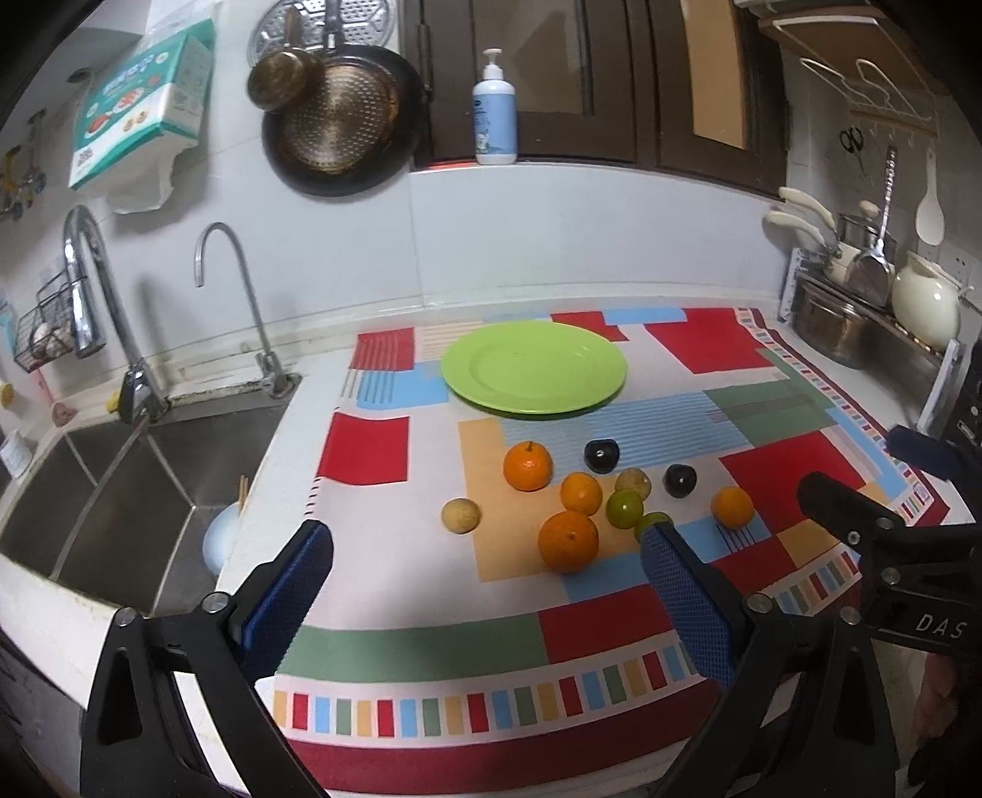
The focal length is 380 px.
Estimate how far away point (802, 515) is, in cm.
24.2
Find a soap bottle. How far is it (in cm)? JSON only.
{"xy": [494, 111], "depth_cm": 38.5}
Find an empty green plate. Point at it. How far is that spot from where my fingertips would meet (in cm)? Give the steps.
Where the fingertips would meet: at (486, 515), depth: about 13.1 cm
Empty green plate: at (534, 369), depth: about 44.7 cm
Forward = object depth - fingertip depth = 44.7 - 13.1 = 31.6 cm
Right of the fingertips: about 5.8 cm
Down from the fingertips: about -9.2 cm
Total distance = sqrt(forward^2 + right^2 + down^2) = sqrt(31.6^2 + 5.8^2 + (-9.2)^2) = 33.4 cm
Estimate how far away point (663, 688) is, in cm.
16.2
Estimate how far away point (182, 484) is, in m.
0.513
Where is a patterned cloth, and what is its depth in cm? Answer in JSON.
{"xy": [688, 350], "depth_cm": 48.7}
